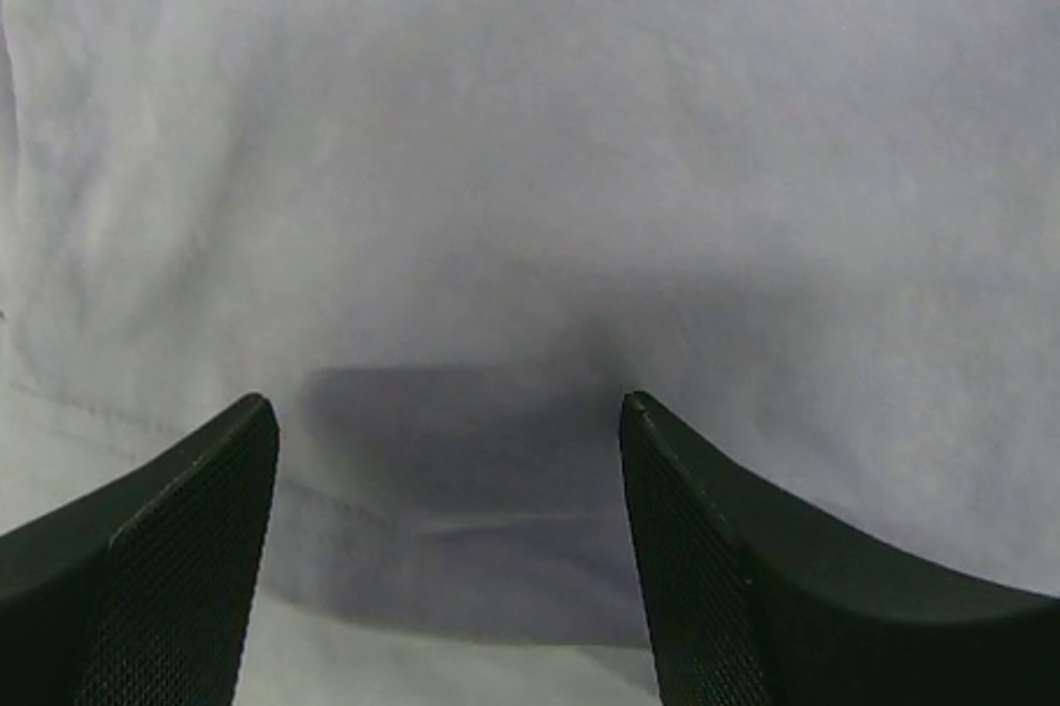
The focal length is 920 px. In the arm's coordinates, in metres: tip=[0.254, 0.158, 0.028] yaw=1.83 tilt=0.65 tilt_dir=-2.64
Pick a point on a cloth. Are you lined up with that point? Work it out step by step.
Cloth: pixel (439, 92)
Going straight down, the gripper lands at: (458, 389)
Gap right in the picture ≈ -0.003 m
Gap up in the picture ≈ 0.051 m
Picture right, in the arm's axes = (cos(yaw), sin(yaw)) = (cos(1.83), sin(1.83)) = (-0.256, 0.967)
Picture up, in the arm's axes = (-sin(yaw), cos(yaw)) = (-0.967, -0.256)
Move = gap right × picture right + gap up × picture up = -0.003 × (-0.256, 0.967) + 0.051 × (-0.967, -0.256) = (-0.049, -0.016) m
Goal = tip + move = (0.254, 0.158) + (-0.049, -0.016) = (0.205, 0.142) m
Distance to move = √((-0.049)² + (-0.016)²) = 0.052 m
Lined up (within 0.02 m)? 0.052 ≥ 0.02, so no
